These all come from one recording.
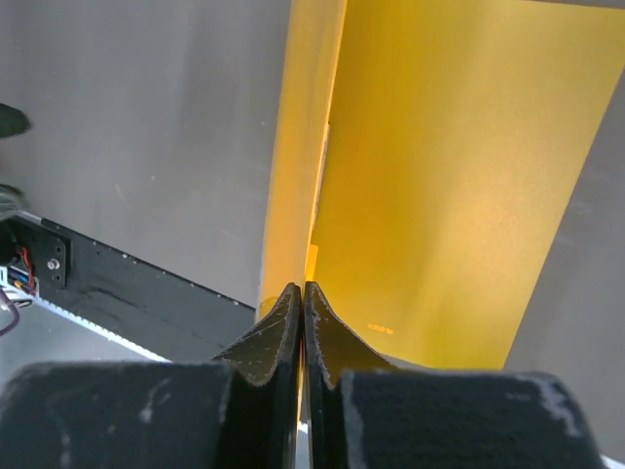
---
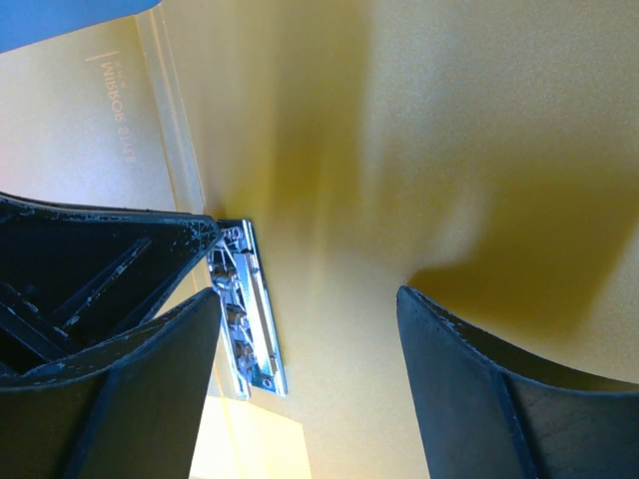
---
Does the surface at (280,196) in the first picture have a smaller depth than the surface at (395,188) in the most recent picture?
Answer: No.
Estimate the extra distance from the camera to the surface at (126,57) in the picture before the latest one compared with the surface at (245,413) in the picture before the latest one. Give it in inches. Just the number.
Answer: 13
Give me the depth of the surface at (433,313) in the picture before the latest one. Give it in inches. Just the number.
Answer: 14
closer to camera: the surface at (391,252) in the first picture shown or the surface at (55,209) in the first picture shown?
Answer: surface at (391,252) in the first picture shown
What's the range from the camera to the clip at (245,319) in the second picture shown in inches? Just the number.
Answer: 8
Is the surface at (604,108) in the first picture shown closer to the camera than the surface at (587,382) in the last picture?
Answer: No.
